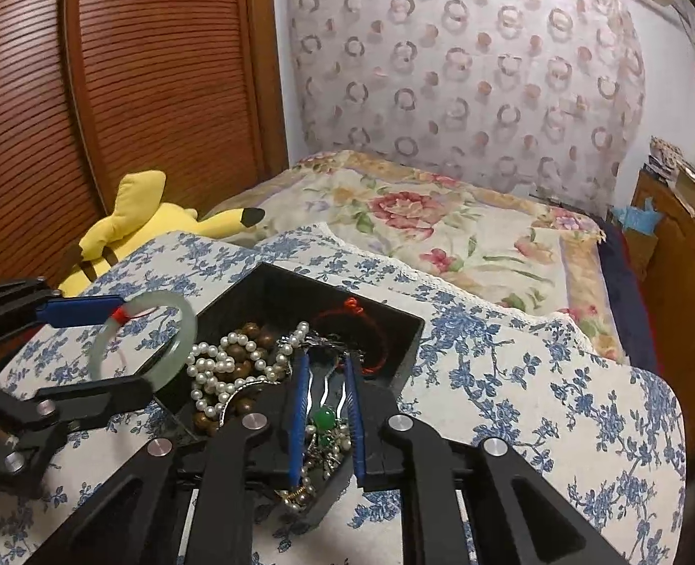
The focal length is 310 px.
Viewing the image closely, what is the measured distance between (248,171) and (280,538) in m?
1.287

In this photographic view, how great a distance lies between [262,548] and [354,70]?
215.8cm

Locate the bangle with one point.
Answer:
(179, 349)

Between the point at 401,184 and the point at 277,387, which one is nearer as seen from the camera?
the point at 277,387

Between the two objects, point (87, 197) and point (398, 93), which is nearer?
point (87, 197)

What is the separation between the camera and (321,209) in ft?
3.270

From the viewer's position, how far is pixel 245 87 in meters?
1.002

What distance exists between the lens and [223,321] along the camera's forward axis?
205mm

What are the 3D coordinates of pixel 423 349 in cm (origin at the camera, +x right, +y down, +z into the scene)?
(6.0, 5.2, 23.2)

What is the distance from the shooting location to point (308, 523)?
109mm

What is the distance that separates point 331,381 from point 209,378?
3.30 inches

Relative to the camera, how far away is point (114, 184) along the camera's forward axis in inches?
25.82

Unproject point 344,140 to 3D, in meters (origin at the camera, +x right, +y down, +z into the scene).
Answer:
(-0.012, -0.992, 2.003)

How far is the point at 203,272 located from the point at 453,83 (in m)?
1.833

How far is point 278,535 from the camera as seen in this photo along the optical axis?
0.417 feet

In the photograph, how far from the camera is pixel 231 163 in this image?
1088 millimetres

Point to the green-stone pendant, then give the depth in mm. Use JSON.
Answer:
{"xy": [325, 419], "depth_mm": 171}

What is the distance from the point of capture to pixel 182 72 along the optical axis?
0.723 meters

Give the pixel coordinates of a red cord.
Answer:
(359, 312)

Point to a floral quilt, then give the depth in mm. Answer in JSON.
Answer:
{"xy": [429, 229], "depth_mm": 920}

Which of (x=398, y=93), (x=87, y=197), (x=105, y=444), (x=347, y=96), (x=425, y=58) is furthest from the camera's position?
(x=347, y=96)
